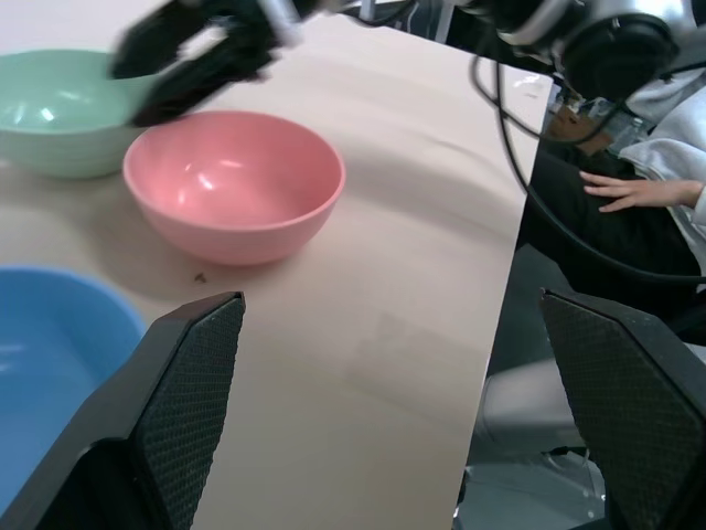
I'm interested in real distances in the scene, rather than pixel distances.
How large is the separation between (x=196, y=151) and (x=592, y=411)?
29.9cm

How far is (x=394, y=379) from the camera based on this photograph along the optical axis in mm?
245

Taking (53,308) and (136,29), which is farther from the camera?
(136,29)

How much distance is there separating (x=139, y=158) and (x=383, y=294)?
17.6 cm

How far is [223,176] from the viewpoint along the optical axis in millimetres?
326

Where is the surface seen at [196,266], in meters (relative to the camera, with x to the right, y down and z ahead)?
(-0.098, 0.000, 0.271)

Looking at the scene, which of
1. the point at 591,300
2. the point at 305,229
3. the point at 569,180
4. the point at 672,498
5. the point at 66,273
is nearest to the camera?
the point at 672,498

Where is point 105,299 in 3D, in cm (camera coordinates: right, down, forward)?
(-11.0, 1.5, 19.1)

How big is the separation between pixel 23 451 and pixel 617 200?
103.4 cm

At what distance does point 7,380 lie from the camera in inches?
7.81

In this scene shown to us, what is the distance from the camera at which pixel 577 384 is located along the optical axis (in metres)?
0.087

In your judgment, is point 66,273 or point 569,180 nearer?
point 66,273

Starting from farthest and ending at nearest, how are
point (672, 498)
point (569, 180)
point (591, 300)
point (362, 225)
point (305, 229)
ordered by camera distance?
point (569, 180) > point (362, 225) > point (305, 229) > point (591, 300) > point (672, 498)

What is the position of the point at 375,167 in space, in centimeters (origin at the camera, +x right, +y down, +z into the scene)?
(2.0, -9.0, 39.3)

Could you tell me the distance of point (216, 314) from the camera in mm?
84

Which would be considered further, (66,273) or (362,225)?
(362,225)

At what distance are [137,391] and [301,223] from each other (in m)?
0.191

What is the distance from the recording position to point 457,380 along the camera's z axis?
0.252m

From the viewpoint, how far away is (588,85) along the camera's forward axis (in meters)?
0.289

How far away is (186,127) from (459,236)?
8.53 inches

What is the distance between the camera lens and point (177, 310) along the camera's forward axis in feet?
0.280

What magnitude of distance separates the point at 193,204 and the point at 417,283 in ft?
0.541

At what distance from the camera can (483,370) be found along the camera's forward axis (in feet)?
0.850
